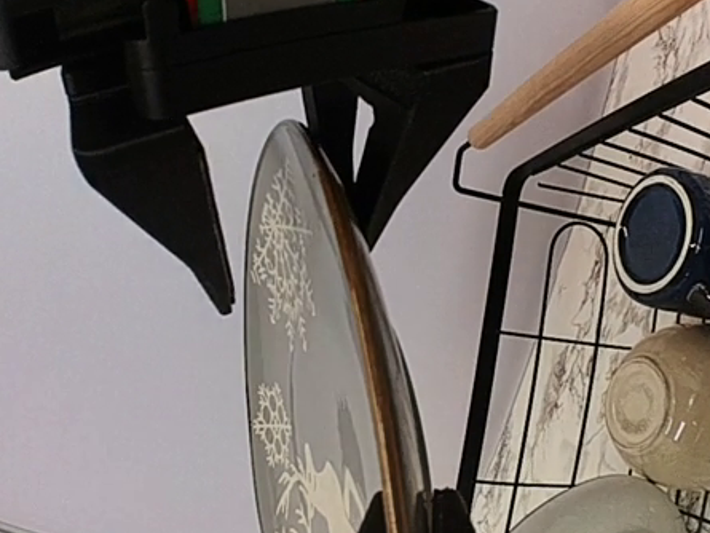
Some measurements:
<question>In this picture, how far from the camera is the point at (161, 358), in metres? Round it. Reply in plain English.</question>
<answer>The camera is separated from the point at (161, 358) by 0.58 metres.</answer>
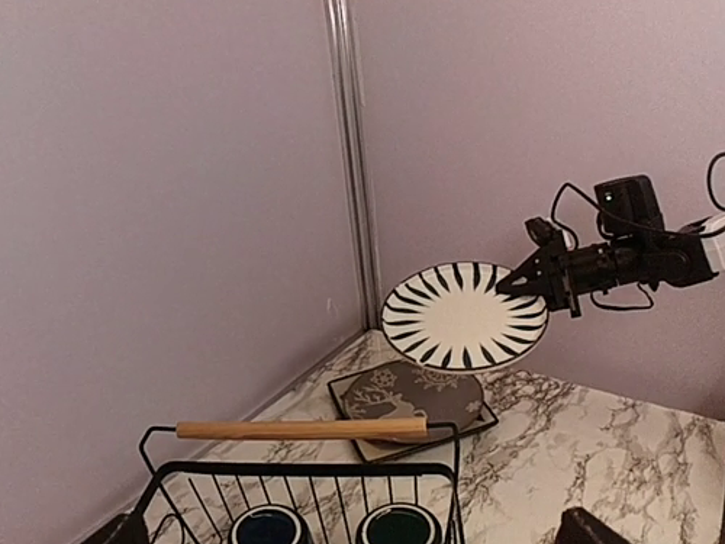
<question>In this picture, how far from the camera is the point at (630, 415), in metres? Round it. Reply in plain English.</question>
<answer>The camera is separated from the point at (630, 415) by 0.66 metres.</answer>
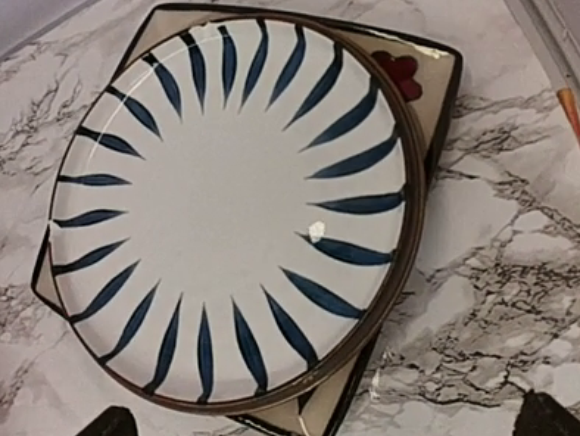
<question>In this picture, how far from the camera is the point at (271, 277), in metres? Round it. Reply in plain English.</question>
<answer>The camera is separated from the point at (271, 277) by 0.23 metres.</answer>
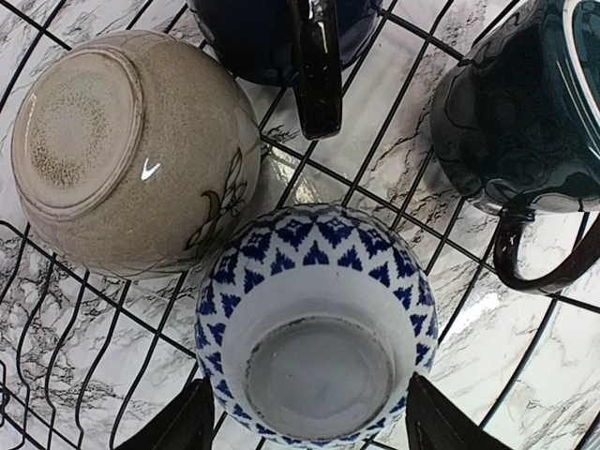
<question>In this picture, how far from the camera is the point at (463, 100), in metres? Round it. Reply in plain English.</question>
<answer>The camera is separated from the point at (463, 100) by 0.11 metres.</answer>
